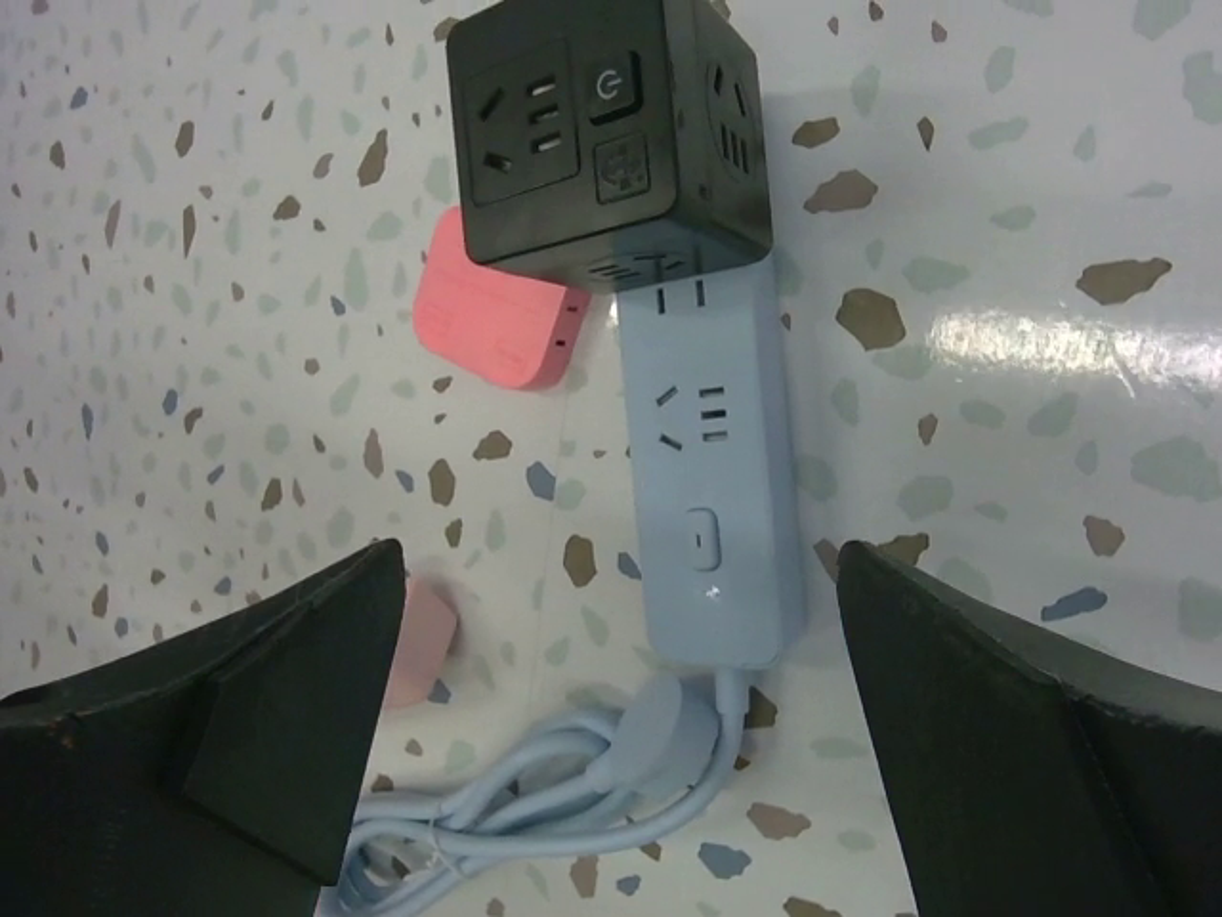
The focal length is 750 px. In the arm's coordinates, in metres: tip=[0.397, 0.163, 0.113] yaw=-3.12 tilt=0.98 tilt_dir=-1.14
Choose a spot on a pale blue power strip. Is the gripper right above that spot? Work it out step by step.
Pale blue power strip: at (697, 339)
Where the gripper would land: (752, 530)
Gap right in the picture ~ -0.016 m
Gap up in the picture ~ 0.054 m
Picture right, in the arm's axes = (cos(yaw), sin(yaw)) = (cos(-3.12), sin(-3.12)) = (-1.000, -0.022)
Picture up, in the arm's axes = (-sin(yaw), cos(yaw)) = (0.022, -1.000)
Move = gap right * picture right + gap up * picture up = -0.016 * (-1.000, -0.022) + 0.054 * (0.022, -1.000) = (0.017, -0.054) m
Goal = tip + move = (0.397, 0.163) + (0.017, -0.054) = (0.414, 0.109) m
Length of the move = sqrt(0.017**2 + (-0.054)**2) = 0.057 m
Lined up (within 0.02 m)? 0.057 >= 0.02, so no
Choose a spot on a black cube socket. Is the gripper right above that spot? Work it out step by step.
Black cube socket: at (608, 125)
Where the gripper would land: (752, 530)
Gap right in the picture ~ -0.009 m
Gap up in the picture ~ 0.092 m
Picture right, in the arm's axes = (cos(yaw), sin(yaw)) = (cos(-3.12), sin(-3.12)) = (-1.000, -0.022)
Picture up, in the arm's axes = (-sin(yaw), cos(yaw)) = (0.022, -1.000)
Move = gap right * picture right + gap up * picture up = -0.009 * (-1.000, -0.022) + 0.092 * (0.022, -1.000) = (0.011, -0.092) m
Goal = tip + move = (0.397, 0.163) + (0.011, -0.092) = (0.408, 0.071) m
Length of the move = sqrt(0.011**2 + (-0.092)**2) = 0.093 m
Lined up (within 0.02 m)? 0.093 >= 0.02, so no
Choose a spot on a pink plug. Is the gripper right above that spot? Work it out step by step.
Pink plug: at (430, 621)
Where the gripper would land: (752, 530)
Gap right in the picture ~ -0.134 m
Gap up in the picture ~ -0.042 m
Picture right, in the arm's axes = (cos(yaw), sin(yaw)) = (cos(-3.12), sin(-3.12)) = (-1.000, -0.022)
Picture up, in the arm's axes = (-sin(yaw), cos(yaw)) = (0.022, -1.000)
Move = gap right * picture right + gap up * picture up = -0.134 * (-1.000, -0.022) + (-0.042) * (0.022, -1.000) = (0.133, 0.045) m
Goal = tip + move = (0.397, 0.163) + (0.133, 0.045) = (0.530, 0.208) m
Length of the move = sqrt(0.133**2 + 0.045**2) = 0.140 m
Lined up (within 0.02 m)? 0.140 >= 0.02, so no
